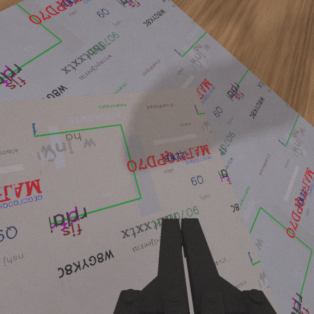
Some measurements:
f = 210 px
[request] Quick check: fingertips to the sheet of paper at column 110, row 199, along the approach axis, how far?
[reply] About 4 cm.
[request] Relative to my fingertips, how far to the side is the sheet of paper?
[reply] Left: 5 cm.
